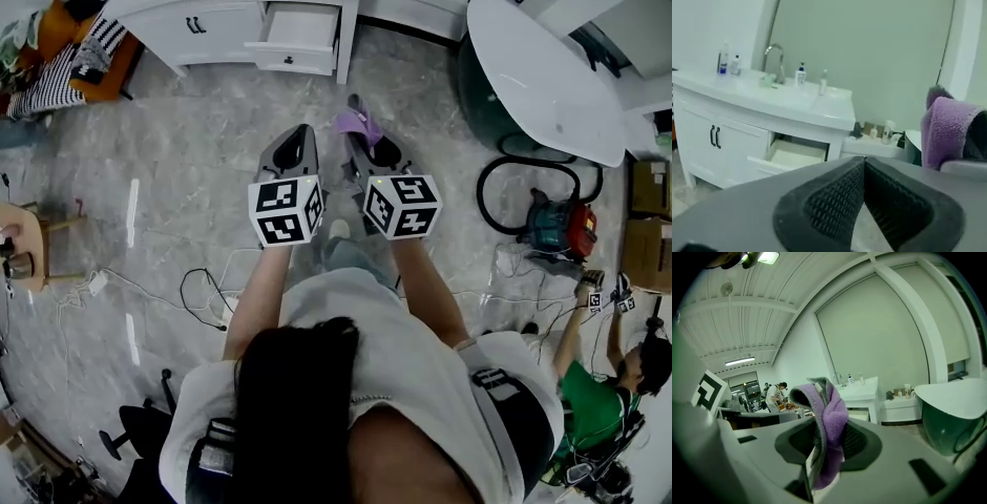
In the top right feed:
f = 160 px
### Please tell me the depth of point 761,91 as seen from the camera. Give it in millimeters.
977

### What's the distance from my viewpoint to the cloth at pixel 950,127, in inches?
3.4

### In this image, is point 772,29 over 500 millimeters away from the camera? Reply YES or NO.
YES

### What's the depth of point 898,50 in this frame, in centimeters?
109.4

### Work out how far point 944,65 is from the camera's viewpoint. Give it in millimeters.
1078

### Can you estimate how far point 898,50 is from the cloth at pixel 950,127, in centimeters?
127.5

